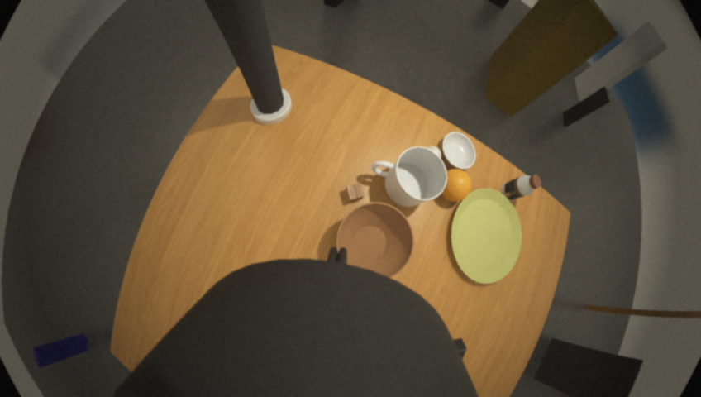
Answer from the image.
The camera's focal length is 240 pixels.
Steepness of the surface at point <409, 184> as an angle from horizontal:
0 degrees
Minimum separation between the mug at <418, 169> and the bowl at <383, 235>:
2.7 centimetres
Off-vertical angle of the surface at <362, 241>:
90 degrees
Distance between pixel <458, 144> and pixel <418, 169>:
13.1 centimetres
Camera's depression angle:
77 degrees
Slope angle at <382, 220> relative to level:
50 degrees
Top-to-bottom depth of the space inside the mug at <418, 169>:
8.0 centimetres
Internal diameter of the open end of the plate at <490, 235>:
21.3 centimetres
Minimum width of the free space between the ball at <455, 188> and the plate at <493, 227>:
0.7 centimetres
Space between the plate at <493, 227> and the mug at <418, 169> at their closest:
7.1 centimetres
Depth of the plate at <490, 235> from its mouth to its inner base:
1.4 centimetres
